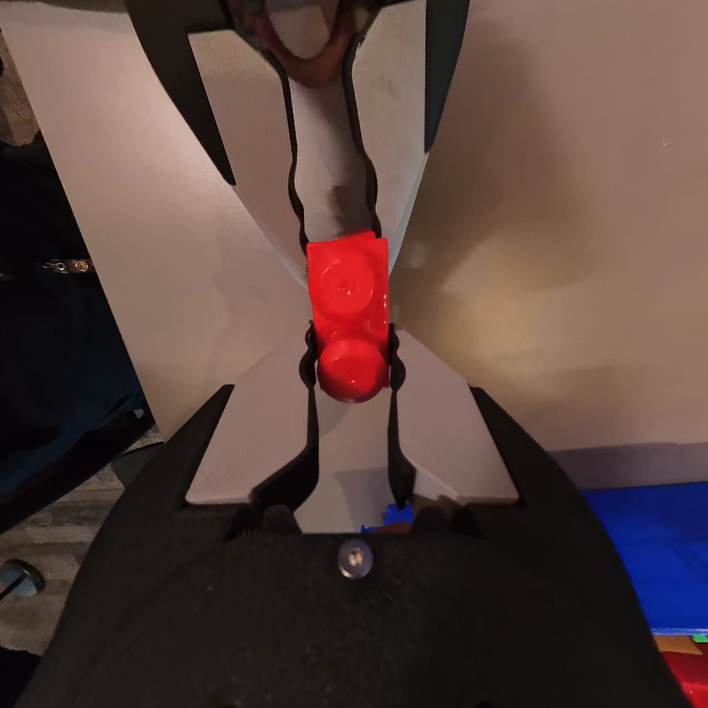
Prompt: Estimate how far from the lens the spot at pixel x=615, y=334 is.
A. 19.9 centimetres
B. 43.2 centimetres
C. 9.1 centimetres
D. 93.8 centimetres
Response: A

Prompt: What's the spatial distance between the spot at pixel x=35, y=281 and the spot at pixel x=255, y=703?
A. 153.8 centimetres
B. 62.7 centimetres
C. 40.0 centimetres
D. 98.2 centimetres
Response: C

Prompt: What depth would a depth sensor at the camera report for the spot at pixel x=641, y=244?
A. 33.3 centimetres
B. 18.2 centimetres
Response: B

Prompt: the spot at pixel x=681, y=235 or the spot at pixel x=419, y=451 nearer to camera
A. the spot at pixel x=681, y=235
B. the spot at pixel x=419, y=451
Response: B

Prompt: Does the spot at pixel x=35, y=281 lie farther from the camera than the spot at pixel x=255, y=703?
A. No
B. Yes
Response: B

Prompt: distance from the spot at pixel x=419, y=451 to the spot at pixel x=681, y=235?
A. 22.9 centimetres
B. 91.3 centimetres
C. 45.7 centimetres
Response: A

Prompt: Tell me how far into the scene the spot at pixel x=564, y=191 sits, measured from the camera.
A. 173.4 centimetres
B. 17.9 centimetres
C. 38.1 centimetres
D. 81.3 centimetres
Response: B

